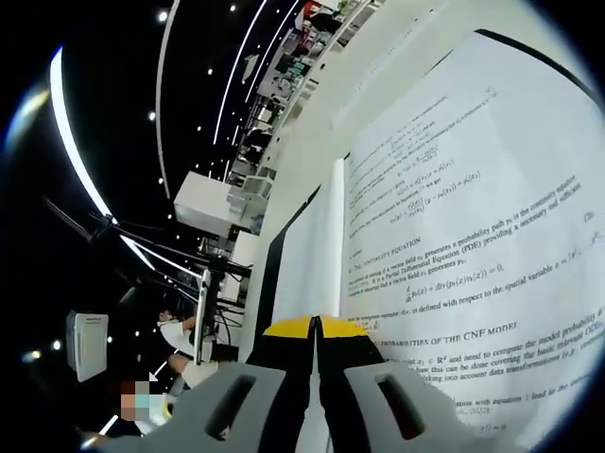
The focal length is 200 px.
[request] From the camera's point of view, how much farther is the surface at (155, 123) than the printed page at (454, 209)?
1) 197.1 centimetres
2) 111.5 centimetres
[reply] 1)
[request] From the camera's viewpoint, is the surface at (377, 71) closer in than the surface at (348, 363)?
1) Yes
2) No
[reply] 2)
[request] Depth reading at the surface at (343, 313)?
1) 11.5 centimetres
2) 19.5 centimetres
3) 55.5 centimetres
4) 32.8 centimetres
[reply] 1)
[request] How do the surface at (291, 184) and the surface at (220, 159) compare, which is closer to the camera?
1) the surface at (291, 184)
2) the surface at (220, 159)
[reply] 1)
[request] Does the surface at (430, 201) lie beyond 3.4 centimetres of the camera?
1) No
2) Yes
[reply] 2)
[request] Please determine how far apart the surface at (348, 363) and the surface at (291, 184) are.
1) 40.5 centimetres
2) 19.8 centimetres
[reply] 1)
[request] Next, the distance between the printed page at (454, 209) and the surface at (155, 123).
1) 177.0 centimetres
2) 356.4 centimetres
[reply] 2)
